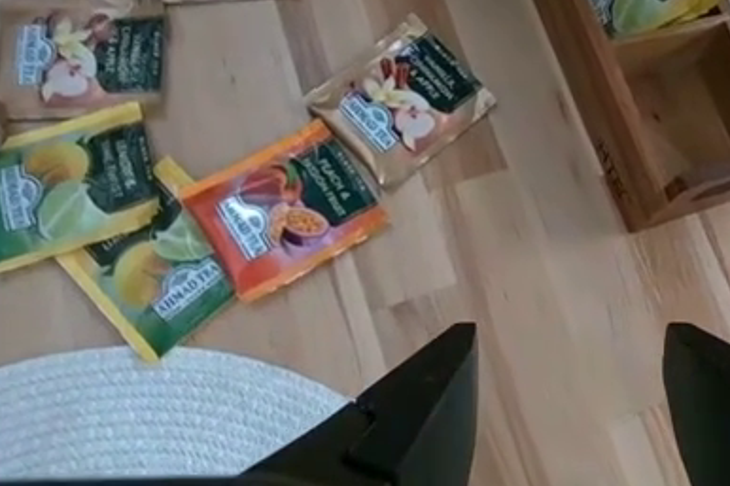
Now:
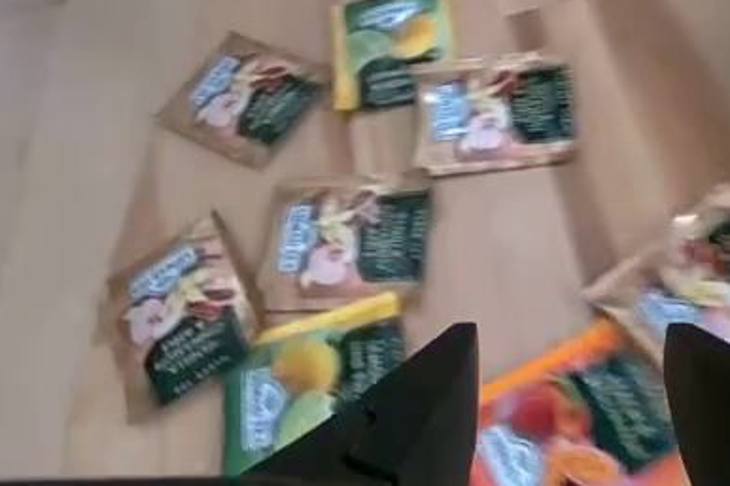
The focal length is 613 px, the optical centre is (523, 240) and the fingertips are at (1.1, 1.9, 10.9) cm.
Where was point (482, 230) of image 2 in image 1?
[215, 51]
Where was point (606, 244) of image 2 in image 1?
[320, 63]
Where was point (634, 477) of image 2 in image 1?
[336, 226]
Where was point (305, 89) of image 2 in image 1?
out of view
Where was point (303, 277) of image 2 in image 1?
[44, 89]
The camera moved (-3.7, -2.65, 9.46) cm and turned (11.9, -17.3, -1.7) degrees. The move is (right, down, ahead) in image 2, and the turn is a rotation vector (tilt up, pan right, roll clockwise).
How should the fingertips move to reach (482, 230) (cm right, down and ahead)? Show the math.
Same point in image 1: (215, 51)
Lens distortion: too large to triangulate
Estimated depth ≈ 26.4 cm
Right of the camera = (x − centre x) × depth / focal length = (482 − 523) × 26.4 / 613 = -1.8 cm
Down from the camera = (y − centre y) × depth / focal length = (230 − 240) × 26.4 / 613 = -0.4 cm
From the fingertips = (right, down, depth) − fingertips = (-1.8, -0.4, 26.4) − (1.1, 1.9, 10.9) = (-2.9, -2.3, 15.5) cm
Would closing now pinch that exact spot? no
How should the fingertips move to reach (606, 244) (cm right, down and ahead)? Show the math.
Same point in image 1: (320, 63)
Lens distortion: small
With the camera's turn undone = (320, 63) rotated by (-11.9, 17.3, 1.7) degrees = (519, 198)
Disparity in x = 519 − 606 = -87 px
Pixels from centre = 519 − 523 = -4 px
Depth = (focal length × move right − pixels from centre × move ahead) / disparity = (613 × (-3.7) − (-4) × 9.46) / (-87) = (-2268.1 − (-37.84)) / (-87) = -2230.26 / (-87) = 25.6 cm
Right of the camera = (x − centre x) × depth / focal length = (606 − 523) × 25.6 / 613 = 3.5 cm
Down from the camera = (y − centre y) × depth / focal length = (244 − 240) × 25.6 / 613 = 0.2 cm
From the fingertips = (right, down, depth) − fingertips = (3.5, 0.2, 25.6) − (1.1, 1.9, 10.9) = (2.4, -1.7, 14.7) cm
Would closing now pinch that exact spot? no
